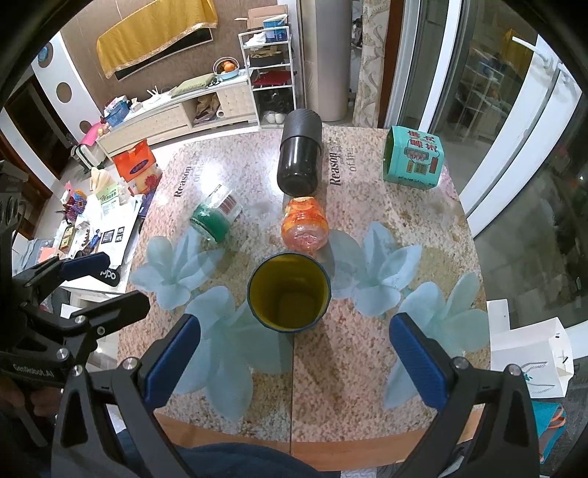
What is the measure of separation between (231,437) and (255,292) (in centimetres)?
23.5

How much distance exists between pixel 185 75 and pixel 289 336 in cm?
223.7

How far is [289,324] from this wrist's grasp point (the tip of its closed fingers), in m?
0.18

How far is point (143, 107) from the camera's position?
1382mm

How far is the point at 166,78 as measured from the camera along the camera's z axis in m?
1.35

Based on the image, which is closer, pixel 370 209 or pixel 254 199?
pixel 370 209

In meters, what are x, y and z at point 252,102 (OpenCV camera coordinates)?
(-0.335, -1.143, 1.444)

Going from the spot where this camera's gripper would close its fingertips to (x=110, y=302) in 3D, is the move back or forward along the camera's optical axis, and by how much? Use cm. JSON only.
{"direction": "back", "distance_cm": 3.8}

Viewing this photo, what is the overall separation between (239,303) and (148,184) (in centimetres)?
78.6

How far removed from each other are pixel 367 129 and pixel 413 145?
198 mm

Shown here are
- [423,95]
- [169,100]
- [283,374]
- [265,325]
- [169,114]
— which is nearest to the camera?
[265,325]

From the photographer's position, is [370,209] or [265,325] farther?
[370,209]

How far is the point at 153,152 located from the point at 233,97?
931mm

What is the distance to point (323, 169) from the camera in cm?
40.7

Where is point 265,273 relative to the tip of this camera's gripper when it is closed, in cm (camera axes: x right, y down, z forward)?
(-3.2, -1.4, 9.3)

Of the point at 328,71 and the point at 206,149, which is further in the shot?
the point at 328,71

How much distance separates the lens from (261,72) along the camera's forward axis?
1412mm

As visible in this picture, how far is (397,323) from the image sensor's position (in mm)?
101

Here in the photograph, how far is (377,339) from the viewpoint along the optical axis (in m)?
0.28

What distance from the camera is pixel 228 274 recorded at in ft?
1.10

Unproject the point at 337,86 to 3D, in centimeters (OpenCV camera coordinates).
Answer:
(30.2, -118.4, 130.2)

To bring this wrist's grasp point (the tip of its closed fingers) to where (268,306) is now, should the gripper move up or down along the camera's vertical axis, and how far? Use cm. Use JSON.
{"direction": "down", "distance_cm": 2.9}

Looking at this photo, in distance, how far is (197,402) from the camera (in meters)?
0.26

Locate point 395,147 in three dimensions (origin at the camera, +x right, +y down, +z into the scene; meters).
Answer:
(0.157, -0.161, 0.302)

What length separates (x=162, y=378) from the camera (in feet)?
0.22

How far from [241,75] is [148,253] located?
1667 millimetres

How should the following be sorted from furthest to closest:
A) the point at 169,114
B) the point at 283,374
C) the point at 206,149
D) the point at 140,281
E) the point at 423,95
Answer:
the point at 169,114
the point at 423,95
the point at 206,149
the point at 140,281
the point at 283,374
